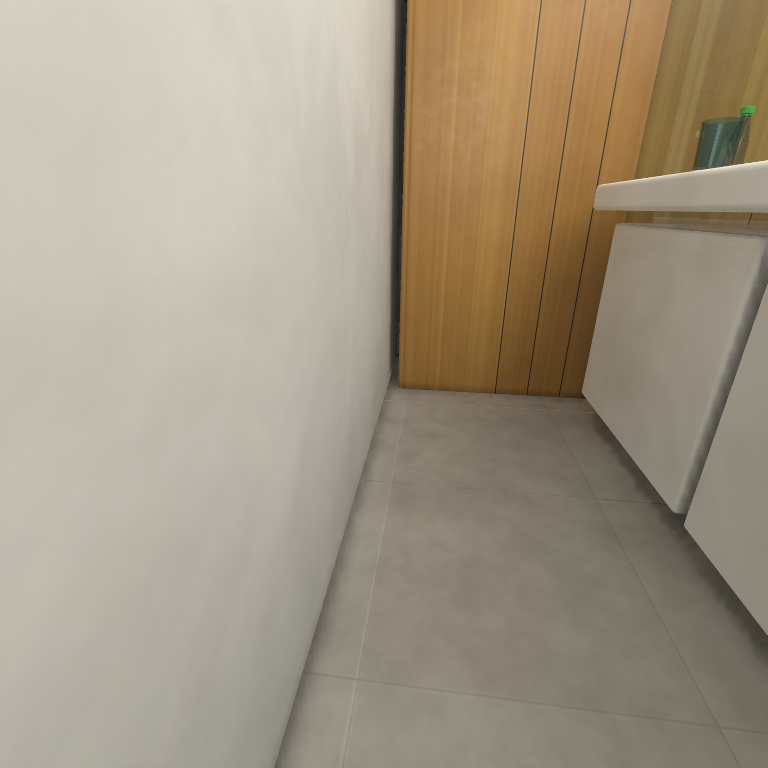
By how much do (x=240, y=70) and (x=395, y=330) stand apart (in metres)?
1.852

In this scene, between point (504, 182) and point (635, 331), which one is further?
point (504, 182)

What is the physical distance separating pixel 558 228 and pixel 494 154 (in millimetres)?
373

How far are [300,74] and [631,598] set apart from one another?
115.8 cm

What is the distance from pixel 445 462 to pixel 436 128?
4.002ft

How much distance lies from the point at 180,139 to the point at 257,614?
521 mm

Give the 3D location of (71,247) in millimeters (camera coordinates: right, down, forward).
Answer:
(-172, -75, 235)

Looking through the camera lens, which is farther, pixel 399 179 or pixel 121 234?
pixel 399 179

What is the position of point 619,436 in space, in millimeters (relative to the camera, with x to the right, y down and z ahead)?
(742, 166, 1346)

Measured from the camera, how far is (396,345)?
2.370m

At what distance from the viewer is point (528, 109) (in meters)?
1.527

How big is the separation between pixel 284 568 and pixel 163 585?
1.047 ft

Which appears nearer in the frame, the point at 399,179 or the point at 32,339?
the point at 32,339

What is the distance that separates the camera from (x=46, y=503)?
0.749 ft

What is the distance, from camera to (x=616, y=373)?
1392 mm

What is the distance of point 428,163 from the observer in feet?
5.348

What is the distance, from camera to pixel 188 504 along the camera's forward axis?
0.366 meters

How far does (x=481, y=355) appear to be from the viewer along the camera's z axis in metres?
1.890

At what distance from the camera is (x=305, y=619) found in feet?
2.517

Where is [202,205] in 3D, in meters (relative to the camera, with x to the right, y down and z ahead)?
(-0.154, -0.151, 0.362)

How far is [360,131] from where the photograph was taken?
1.025 m

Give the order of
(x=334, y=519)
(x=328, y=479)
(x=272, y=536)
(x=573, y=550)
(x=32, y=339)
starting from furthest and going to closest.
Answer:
(x=573, y=550) → (x=334, y=519) → (x=328, y=479) → (x=272, y=536) → (x=32, y=339)

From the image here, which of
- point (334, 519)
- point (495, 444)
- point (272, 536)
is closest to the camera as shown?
point (272, 536)
